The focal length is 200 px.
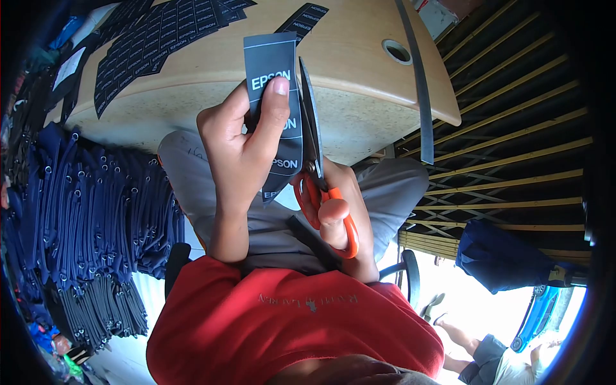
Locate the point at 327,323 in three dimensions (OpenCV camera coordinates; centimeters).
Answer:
(4.1, 17.4, 22.3)

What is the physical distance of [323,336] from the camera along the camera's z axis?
0.197 m

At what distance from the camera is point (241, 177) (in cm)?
15.7

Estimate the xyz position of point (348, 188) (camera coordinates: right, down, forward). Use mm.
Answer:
(50, -6, 186)

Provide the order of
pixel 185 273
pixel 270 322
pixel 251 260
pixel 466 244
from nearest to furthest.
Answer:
pixel 270 322 < pixel 185 273 < pixel 251 260 < pixel 466 244

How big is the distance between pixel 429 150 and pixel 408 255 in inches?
11.99

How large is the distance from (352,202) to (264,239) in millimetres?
255

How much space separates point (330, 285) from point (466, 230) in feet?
1.817

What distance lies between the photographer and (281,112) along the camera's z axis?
12.5 centimetres

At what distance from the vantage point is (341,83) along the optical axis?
0.250 meters

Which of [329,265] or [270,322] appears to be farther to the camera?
[329,265]

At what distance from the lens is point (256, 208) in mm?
437

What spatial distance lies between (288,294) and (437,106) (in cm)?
42.0

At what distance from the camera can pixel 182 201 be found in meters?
0.409

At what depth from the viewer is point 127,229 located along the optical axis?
1.708ft

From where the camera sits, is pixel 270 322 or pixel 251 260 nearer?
pixel 270 322

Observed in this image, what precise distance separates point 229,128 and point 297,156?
68 mm

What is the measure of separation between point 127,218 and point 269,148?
0.735 metres

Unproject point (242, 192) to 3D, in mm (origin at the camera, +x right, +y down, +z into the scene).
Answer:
(-49, -2, 174)

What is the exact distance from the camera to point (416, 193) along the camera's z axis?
461 mm

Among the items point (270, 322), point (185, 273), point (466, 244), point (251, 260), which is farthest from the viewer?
point (466, 244)

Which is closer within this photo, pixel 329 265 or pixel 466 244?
pixel 329 265

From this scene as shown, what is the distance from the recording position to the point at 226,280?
0.289 m
